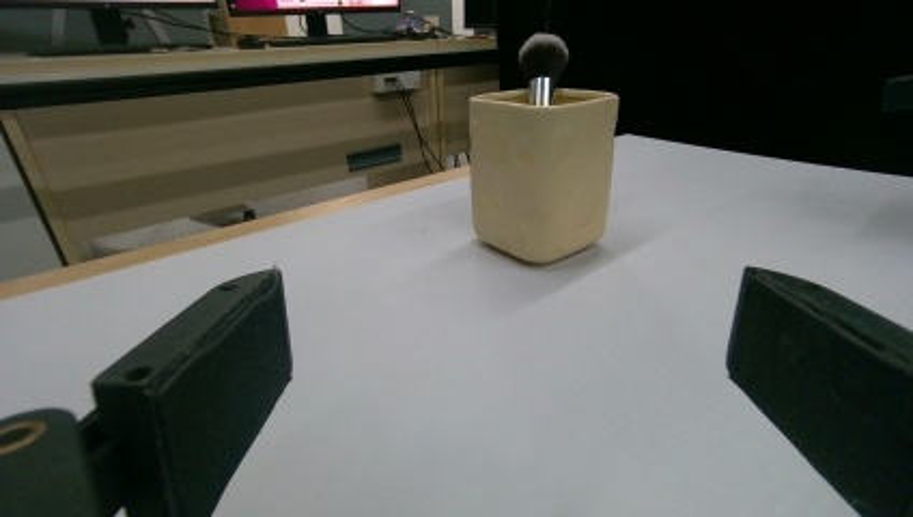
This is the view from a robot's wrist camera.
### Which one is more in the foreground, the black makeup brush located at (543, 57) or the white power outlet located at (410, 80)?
the black makeup brush

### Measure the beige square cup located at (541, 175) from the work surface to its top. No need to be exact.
0.11 m

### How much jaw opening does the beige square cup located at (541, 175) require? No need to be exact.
0.10 m

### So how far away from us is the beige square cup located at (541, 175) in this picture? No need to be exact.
0.29 m

